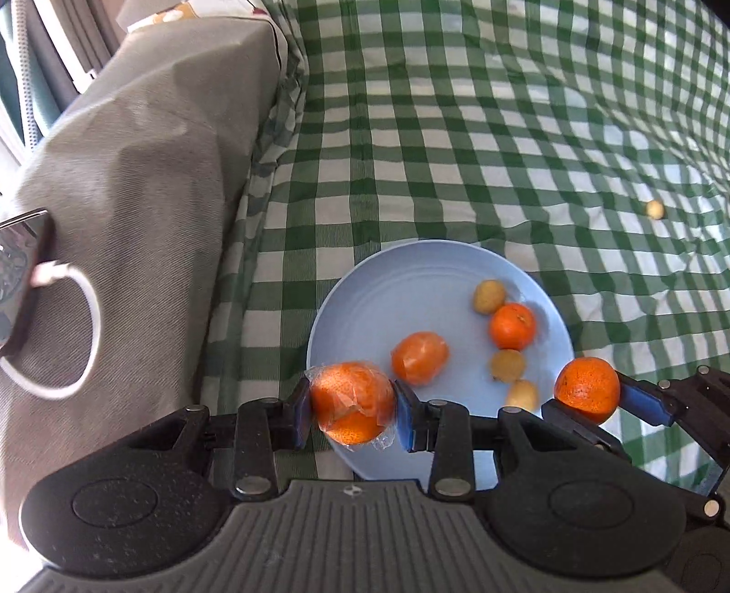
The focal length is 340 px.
Query: How long would a straight line from the spot at (95, 397) to the spot at (138, 373) be, in cm? Round it.
Result: 3cm
Query: What depth does the camera see the spot at (240, 296) at, in cm? Round it.
Result: 26cm
Query: Give the depth of the spot at (614, 274) relative to the camera. Use cm. Round it.
Result: 28cm
Query: How do the spot at (460, 202) and the spot at (95, 397) compare, which is closer to the camera?
Result: the spot at (95, 397)
